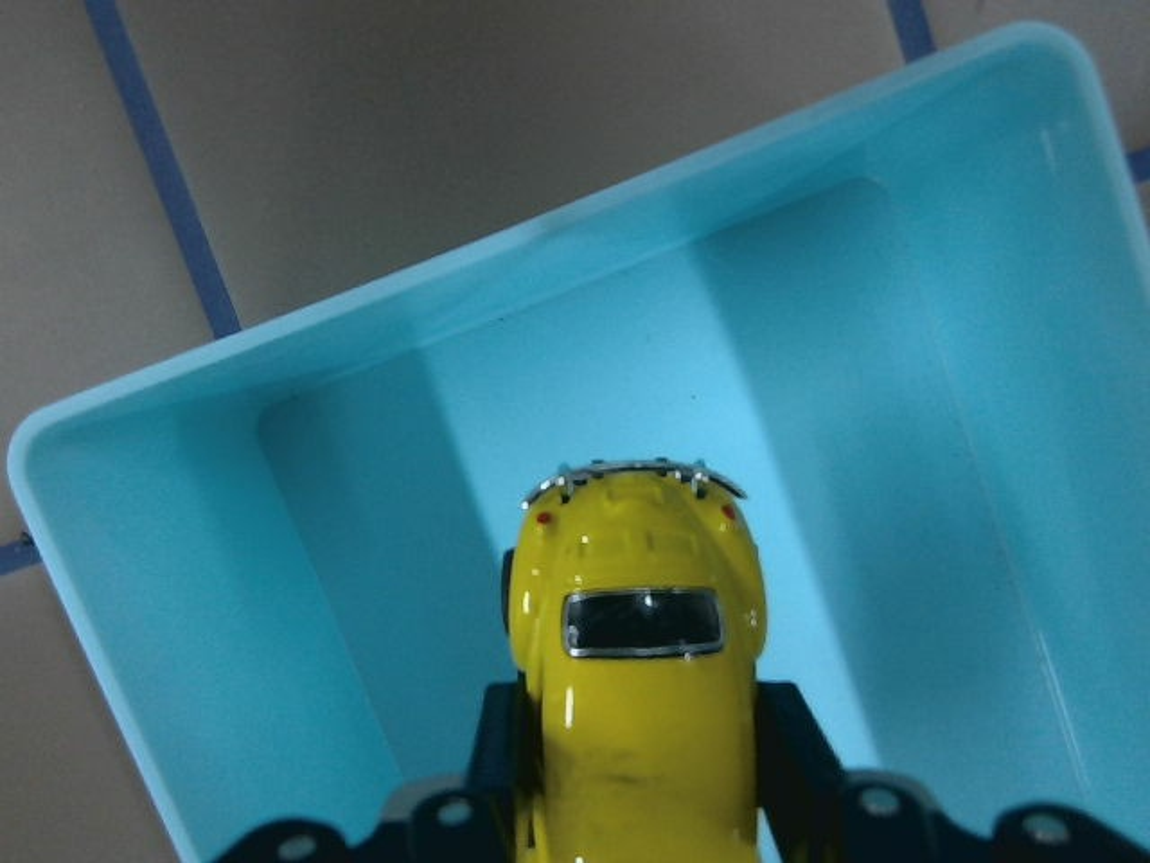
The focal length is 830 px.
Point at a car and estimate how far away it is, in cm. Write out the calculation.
Position in the image: (633, 576)
Endpoints: (514, 660), (755, 660)
Apparent span = 755 - 514 = 241 px
True span ≈ 4.3 cm
Distance = focal length · true span / apparent span = 830 · 4.3 / 241 = 14.8 cm
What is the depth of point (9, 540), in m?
0.29
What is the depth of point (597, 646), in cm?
13.3
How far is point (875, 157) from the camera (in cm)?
24.3
